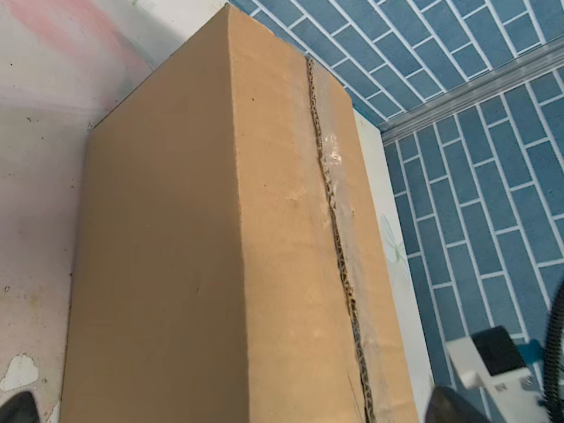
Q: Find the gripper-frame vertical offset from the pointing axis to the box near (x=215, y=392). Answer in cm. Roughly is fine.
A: It's 5cm down in the gripper's frame.
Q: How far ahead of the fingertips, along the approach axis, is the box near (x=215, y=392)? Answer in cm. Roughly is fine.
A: 4cm ahead.
